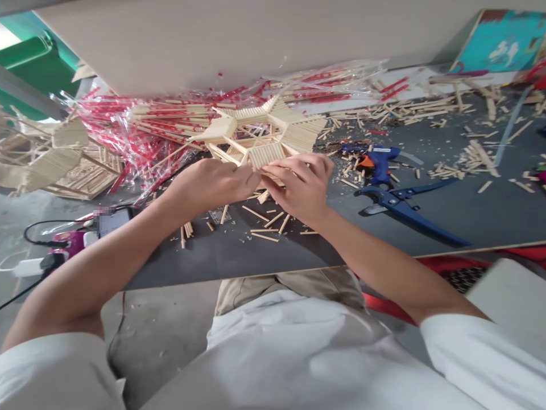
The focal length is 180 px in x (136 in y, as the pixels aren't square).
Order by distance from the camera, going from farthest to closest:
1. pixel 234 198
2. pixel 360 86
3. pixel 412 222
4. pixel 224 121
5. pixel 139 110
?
pixel 360 86 > pixel 139 110 > pixel 412 222 > pixel 224 121 > pixel 234 198

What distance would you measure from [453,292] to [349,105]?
52.9cm

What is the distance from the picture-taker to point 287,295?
381 mm

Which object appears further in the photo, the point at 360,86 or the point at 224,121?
the point at 360,86

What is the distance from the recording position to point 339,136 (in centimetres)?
44.2

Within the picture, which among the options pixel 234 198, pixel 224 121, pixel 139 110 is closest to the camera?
pixel 234 198

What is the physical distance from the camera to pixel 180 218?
0.675 ft

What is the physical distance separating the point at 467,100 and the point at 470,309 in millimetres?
578

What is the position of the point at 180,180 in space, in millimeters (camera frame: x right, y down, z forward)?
(-106, -37, 192)

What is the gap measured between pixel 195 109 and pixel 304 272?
580 mm

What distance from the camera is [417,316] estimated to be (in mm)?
259

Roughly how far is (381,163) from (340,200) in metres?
0.126

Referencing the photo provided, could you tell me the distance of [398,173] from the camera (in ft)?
1.323

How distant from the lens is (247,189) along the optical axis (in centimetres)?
20.9

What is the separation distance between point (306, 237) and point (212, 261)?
186 millimetres

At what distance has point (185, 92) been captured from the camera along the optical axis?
44.9 cm

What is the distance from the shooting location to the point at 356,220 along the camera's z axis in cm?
36.9

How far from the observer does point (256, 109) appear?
1.117 feet

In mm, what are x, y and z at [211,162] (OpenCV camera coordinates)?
(-69, -62, 192)

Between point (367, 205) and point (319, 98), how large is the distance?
38.6 centimetres

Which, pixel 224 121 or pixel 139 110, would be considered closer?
pixel 224 121

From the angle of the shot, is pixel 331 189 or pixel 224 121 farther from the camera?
pixel 331 189

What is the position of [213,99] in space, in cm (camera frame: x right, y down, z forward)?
(-15.6, -36.4, 45.3)
